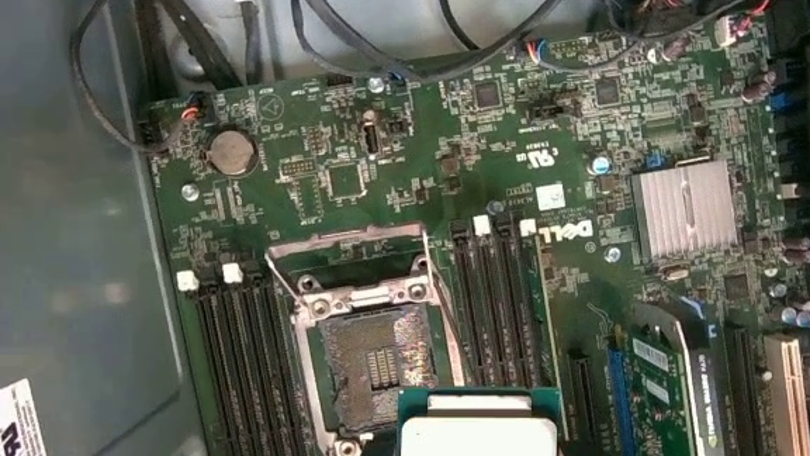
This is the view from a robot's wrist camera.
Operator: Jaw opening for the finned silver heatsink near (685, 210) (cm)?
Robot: It's about 4.7 centimetres across.
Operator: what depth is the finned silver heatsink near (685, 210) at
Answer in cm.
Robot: Maybe 26.9 centimetres.
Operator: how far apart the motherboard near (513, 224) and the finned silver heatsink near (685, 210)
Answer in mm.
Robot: That's roughly 84 millimetres.
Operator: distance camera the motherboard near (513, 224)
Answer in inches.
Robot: 10.5 inches or so.
